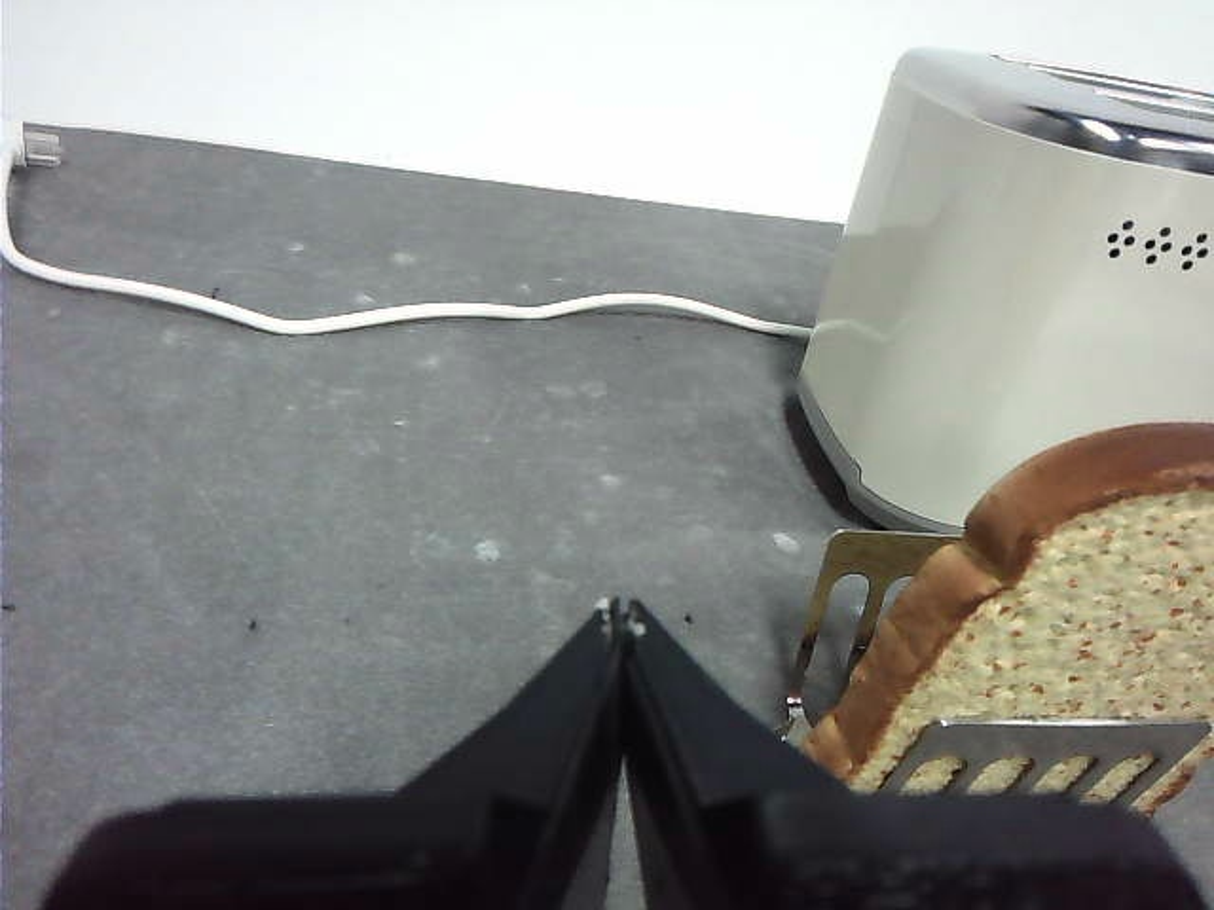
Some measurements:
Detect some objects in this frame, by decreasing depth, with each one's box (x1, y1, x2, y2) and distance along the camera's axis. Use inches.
- white toaster: [799, 49, 1214, 531], 11.6 in
- metal toast rack: [780, 531, 1210, 806], 8.3 in
- bread slice: [802, 423, 1214, 791], 6.8 in

